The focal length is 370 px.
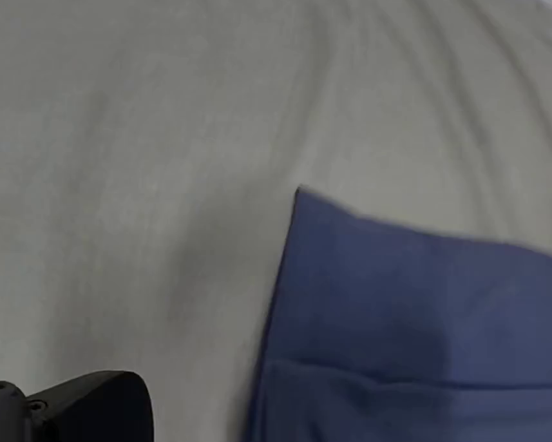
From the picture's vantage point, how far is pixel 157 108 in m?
0.22

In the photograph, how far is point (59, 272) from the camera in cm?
15.8

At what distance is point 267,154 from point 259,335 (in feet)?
0.34

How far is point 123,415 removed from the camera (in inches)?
3.01

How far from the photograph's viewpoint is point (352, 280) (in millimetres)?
172

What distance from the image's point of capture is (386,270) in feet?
0.58

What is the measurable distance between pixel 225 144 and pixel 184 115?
3.5 cm

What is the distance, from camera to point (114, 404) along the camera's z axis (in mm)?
74

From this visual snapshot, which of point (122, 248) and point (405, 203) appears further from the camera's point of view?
point (405, 203)

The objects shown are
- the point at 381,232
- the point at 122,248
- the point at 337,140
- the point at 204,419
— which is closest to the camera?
the point at 204,419

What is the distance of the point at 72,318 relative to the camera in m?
0.15

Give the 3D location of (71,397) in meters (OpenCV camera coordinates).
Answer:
(-0.044, 0.036, 0.064)

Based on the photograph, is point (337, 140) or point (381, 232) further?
point (337, 140)

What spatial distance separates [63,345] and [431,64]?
1.159 feet

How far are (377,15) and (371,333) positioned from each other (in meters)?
0.33

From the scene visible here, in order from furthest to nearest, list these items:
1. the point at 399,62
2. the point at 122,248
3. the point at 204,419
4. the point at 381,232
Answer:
the point at 399,62 → the point at 381,232 → the point at 122,248 → the point at 204,419

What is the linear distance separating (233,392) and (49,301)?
0.09 meters

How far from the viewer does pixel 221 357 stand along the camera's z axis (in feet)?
0.50

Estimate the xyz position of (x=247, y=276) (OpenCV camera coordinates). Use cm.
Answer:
(-1.4, 2.6, 17.4)

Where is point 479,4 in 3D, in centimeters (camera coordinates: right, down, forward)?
(32.2, -36.0, 46.7)

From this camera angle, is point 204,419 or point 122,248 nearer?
point 204,419

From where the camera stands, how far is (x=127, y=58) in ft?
0.78

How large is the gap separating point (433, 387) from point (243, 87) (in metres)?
0.21
